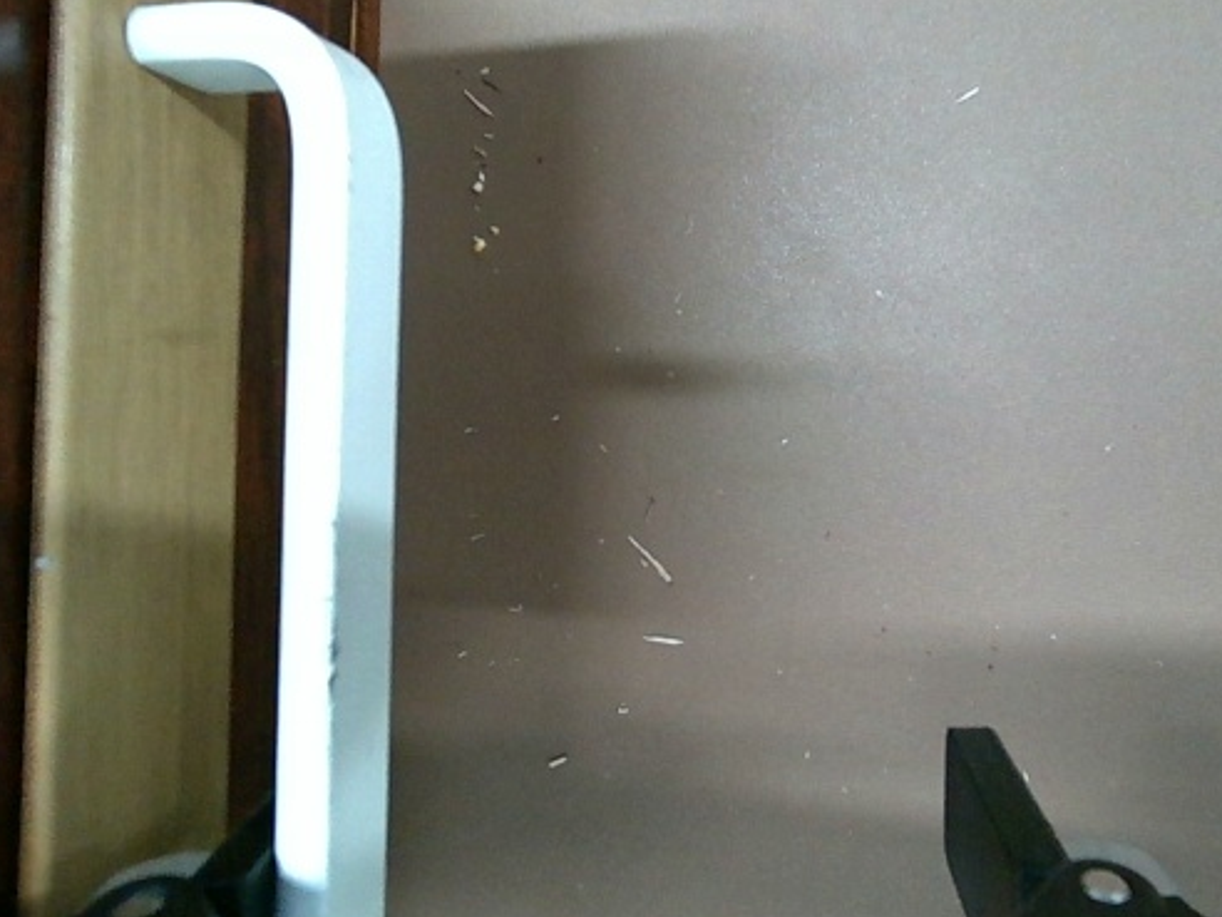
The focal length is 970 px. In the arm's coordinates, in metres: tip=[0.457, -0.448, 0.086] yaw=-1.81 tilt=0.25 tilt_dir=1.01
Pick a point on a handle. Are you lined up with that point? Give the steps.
Handle: pixel (207, 45)
Where the gripper would land: (779, 619)
Gap right in the image: about -0.039 m
Gap up in the image: about 0.106 m
Image right, in the arm's axes = (cos(yaw), sin(yaw)) = (cos(-1.81), sin(-1.81)) = (-0.237, -0.972)
Image up, in the arm's axes = (-sin(yaw), cos(yaw)) = (0.972, -0.237)
Move = gap right * image right + gap up * image up = -0.039 * (-0.237, -0.972) + 0.106 * (0.972, -0.237) = (0.112, 0.013) m
New position = tip + move = (0.457, -0.448) + (0.112, 0.013) = (0.569, -0.435) m
Distance to move = sqrt(0.112^2 + 0.013^2) = 0.113 m
Lined up (within 0.02 m)? 0.113 >= 0.02, so no
